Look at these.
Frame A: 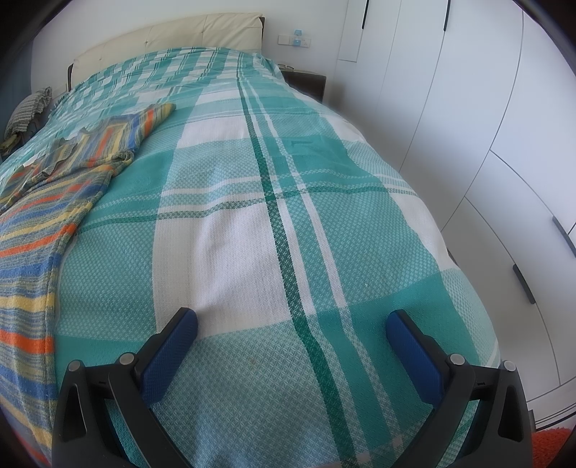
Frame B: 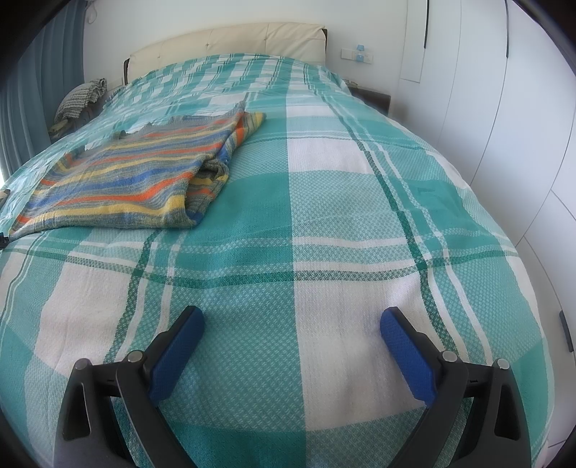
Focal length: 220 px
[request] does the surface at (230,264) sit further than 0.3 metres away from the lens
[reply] Nope.
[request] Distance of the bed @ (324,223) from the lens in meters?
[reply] It's roughly 0.129 metres from the lens.
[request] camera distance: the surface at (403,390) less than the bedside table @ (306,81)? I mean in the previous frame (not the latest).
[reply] Yep.
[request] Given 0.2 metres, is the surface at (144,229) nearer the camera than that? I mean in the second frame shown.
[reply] Yep.
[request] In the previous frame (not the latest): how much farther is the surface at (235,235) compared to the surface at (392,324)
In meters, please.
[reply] About 0.022 metres.
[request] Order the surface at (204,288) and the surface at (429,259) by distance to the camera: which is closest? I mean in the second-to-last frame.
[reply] I'd say the surface at (204,288).
